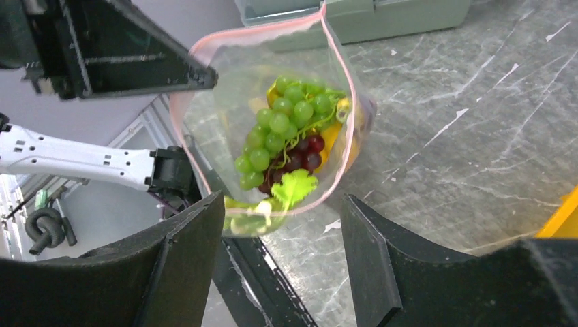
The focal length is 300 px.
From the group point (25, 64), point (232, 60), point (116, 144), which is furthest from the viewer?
point (116, 144)

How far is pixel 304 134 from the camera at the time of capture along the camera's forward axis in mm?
286

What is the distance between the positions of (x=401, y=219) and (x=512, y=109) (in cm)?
25.7

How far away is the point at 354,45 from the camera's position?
62.0 cm

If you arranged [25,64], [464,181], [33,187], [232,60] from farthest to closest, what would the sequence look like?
[33,187], [464,181], [232,60], [25,64]

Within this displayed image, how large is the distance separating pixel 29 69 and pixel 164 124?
22.58 inches

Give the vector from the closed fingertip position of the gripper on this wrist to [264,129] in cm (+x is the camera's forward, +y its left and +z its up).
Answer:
(12.6, 2.2, 4.9)

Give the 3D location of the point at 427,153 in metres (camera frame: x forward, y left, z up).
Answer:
(0.505, -0.229, 0.015)

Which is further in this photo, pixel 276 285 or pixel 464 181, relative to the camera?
pixel 276 285

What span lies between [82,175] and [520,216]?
663 mm

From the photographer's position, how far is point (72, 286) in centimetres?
4.9

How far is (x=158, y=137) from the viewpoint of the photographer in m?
0.715

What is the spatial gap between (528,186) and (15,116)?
3.114ft

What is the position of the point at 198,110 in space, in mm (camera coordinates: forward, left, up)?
(707, 230, 125)

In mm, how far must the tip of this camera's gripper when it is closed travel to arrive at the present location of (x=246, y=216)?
98

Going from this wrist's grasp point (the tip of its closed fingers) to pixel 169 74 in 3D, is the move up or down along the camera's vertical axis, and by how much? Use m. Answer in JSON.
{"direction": "up", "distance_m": 0.080}

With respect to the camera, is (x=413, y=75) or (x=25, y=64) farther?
(x=413, y=75)

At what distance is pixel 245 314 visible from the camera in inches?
20.33

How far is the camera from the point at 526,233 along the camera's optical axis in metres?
0.426

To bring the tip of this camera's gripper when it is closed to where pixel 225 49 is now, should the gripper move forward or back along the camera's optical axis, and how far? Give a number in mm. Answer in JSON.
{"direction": "forward", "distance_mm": 70}

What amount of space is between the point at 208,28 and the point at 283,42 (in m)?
0.560

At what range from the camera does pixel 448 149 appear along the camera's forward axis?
0.496 meters

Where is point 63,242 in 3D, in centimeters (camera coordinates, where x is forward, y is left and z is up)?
(70.9, 56.1, -19.4)

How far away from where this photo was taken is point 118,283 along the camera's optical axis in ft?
0.198

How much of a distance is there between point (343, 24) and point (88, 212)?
0.726 m

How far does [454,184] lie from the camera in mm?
477

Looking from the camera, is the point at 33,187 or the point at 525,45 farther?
the point at 33,187
